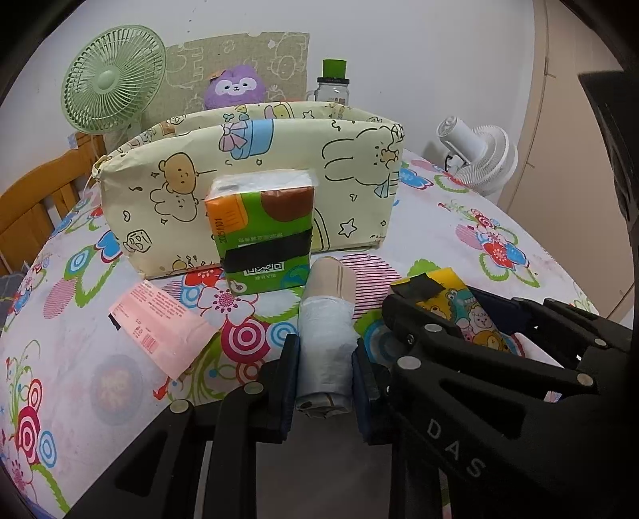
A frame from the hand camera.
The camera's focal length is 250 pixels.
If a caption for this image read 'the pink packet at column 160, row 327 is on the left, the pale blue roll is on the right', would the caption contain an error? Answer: no
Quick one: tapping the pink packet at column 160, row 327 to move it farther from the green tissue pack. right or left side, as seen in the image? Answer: right
